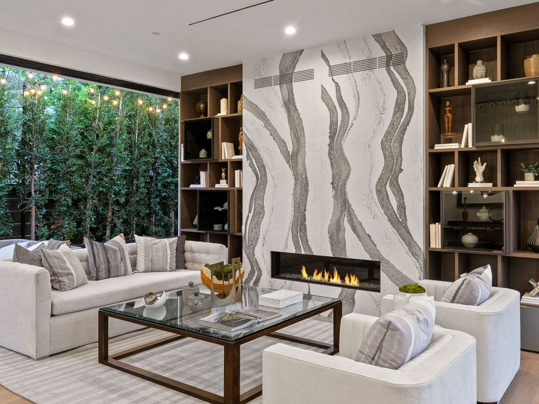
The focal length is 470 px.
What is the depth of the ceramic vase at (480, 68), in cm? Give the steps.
Opposite edges: (479, 59), (479, 79)
Physical size ≈ 17.0 cm
Size in pixels = 79 - 59 = 20 px
Depth = focal length · physical size / size in pixels = 470 · 17.0 / 20 = 399.5 cm
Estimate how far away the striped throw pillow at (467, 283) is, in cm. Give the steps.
Opposite edges: (440, 300), (492, 280)
Physical size ≈ 35.3 cm
Size in pixels = √((492 - 440)² + (300 - 280)²) = 56 px
Depth = focal length · physical size / size in pixels = 470 · 35.3 / 56 = 296.3 cm
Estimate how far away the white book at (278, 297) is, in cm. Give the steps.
Opposite edges: (259, 303), (303, 294)
Physical size ≈ 33.9 cm
Size in pixels = √((303 - 259)² + (303 - 294)²) = 45 px
Depth = focal length · physical size / size in pixels = 470 · 33.9 / 45 = 354.1 cm
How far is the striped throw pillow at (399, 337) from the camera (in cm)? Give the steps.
Opposite edges: (355, 359), (435, 305)
Physical size ≈ 38.9 cm
Size in pixels = √((435 - 355)² + (359 - 305)²) = 97 px
Depth = focal length · physical size / size in pixels = 470 · 38.9 / 97 = 188.5 cm
